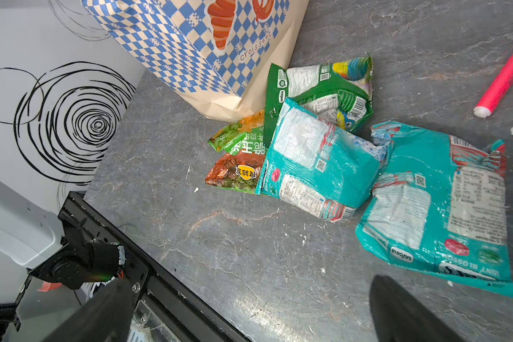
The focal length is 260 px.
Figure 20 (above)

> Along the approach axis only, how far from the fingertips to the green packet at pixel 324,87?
27.2 centimetres from the fingertips.
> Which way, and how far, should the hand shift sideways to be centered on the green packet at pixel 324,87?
It comes to 10.2 centimetres right.
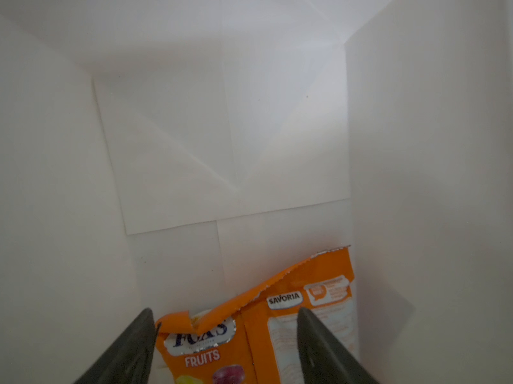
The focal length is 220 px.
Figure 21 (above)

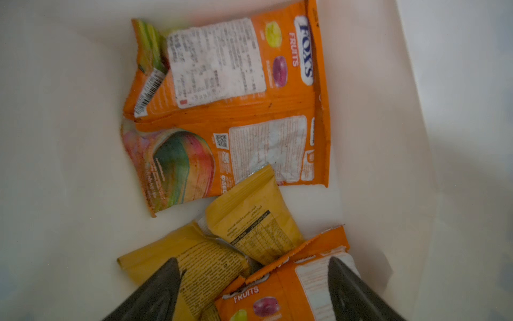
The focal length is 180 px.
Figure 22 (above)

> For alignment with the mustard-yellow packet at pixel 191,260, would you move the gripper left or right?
Should be left.
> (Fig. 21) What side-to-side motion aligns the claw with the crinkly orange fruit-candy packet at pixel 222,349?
0.2 centimetres left to line up with the crinkly orange fruit-candy packet at pixel 222,349.
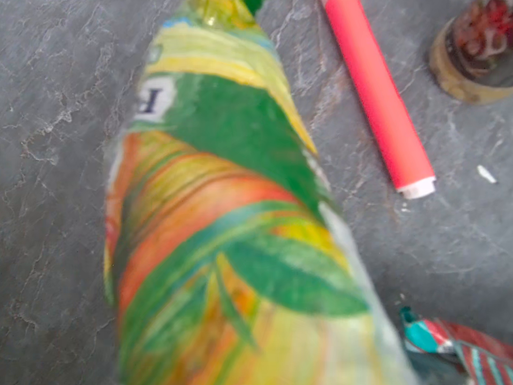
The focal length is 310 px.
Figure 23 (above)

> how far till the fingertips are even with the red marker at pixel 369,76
The red marker at pixel 369,76: 8.7 centimetres.
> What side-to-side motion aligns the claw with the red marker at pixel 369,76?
7.4 centimetres right to line up with the red marker at pixel 369,76.
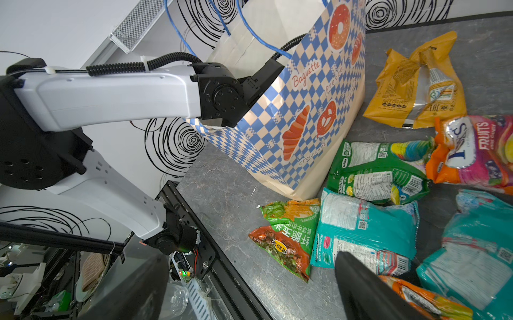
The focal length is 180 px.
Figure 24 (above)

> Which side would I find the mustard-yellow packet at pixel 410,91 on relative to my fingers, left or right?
Going by the photo, right.
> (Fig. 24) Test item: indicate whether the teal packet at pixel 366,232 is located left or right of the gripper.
Right.
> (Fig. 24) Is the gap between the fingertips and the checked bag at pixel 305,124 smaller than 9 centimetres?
no
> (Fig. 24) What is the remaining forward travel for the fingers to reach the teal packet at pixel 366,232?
Looks like 12.5 centimetres.
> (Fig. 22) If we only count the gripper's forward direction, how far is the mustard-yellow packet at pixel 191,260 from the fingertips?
I'd say 3.8 centimetres.
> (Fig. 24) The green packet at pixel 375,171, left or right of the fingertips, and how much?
21.0 centimetres right, more or less.
